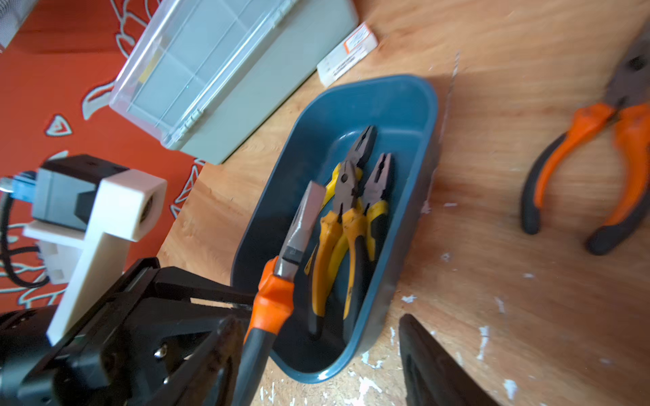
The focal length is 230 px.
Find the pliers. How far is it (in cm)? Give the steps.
Pixel: (274, 299)
Edges: (258, 289), (292, 298)
Size in the image = sqrt((292 - 258)^2 + (298 - 289)^2) = 35 px
Actual size: about 2.1 cm
Distance = focal length * actual size / size in the image = 230 * 2.1 / 35 = 13.8 cm
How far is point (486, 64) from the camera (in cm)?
22.8
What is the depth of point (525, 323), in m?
0.146
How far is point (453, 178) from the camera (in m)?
0.206
